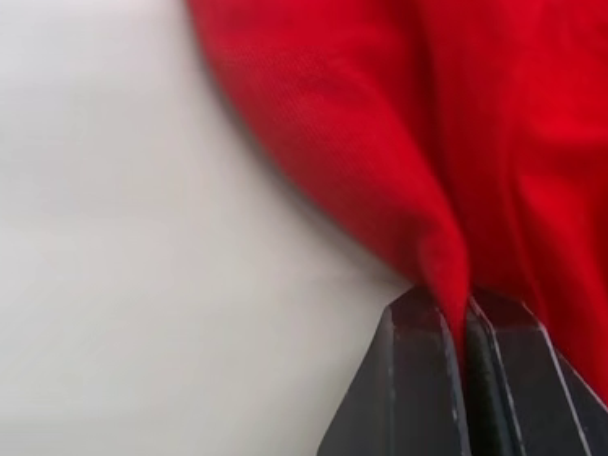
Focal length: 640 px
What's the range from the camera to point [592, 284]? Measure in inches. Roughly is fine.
4 inches, roughly.

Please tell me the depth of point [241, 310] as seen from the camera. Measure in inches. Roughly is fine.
The camera is 4 inches from point [241, 310].

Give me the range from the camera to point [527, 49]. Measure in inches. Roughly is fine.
I'd estimate 4 inches.

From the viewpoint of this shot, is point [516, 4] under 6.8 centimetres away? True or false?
False

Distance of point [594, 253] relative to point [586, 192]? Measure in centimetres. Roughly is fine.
Straight line: 1 centimetre.

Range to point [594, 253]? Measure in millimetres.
Close to 93 millimetres.

